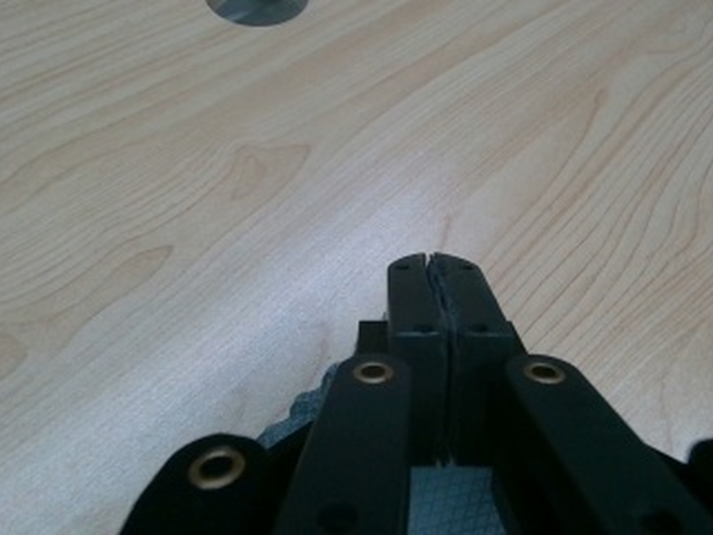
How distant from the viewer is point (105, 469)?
0.141 meters

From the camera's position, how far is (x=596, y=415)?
6.2 cm

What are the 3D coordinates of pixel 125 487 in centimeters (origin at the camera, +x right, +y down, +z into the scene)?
(-6.5, 6.2, 13.9)

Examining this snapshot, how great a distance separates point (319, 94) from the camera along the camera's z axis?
0.213 meters

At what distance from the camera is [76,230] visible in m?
0.174

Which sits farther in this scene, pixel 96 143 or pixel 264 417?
pixel 96 143

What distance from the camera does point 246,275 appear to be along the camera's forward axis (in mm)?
171

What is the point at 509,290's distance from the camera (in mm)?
175

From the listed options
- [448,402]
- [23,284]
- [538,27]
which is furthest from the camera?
[538,27]

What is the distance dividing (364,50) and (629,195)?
0.136 meters

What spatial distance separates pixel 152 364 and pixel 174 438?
0.96 inches

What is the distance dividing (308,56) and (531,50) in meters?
0.111

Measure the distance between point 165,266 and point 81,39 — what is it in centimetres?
12.3

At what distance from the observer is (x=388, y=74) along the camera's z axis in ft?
0.727

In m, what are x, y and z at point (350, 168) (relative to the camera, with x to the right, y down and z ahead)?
(-0.002, -0.040, 0.195)

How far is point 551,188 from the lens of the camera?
0.651 ft

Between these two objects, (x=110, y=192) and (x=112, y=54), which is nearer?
(x=110, y=192)

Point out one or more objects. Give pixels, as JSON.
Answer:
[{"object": "round grey cable grommet", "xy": [252, 7]}]
